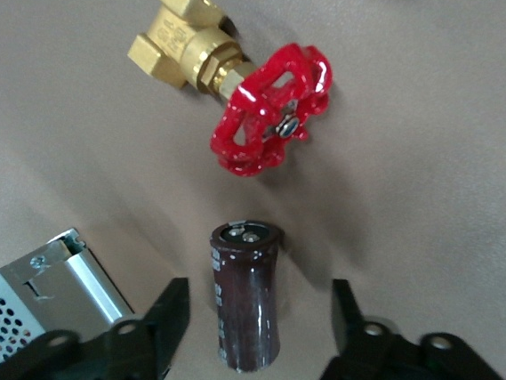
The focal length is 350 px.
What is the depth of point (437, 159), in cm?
14.0
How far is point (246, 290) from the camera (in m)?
0.14
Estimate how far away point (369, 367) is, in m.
0.09
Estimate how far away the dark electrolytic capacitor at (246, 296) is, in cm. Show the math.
Real span ≈ 2.6 cm
Edges: (215, 296), (275, 296)
Span in pixels = 275 - 215 = 60 px
Distance = focal length · real span / span in pixels = 350 · 2.6 / 60 = 15.2 cm
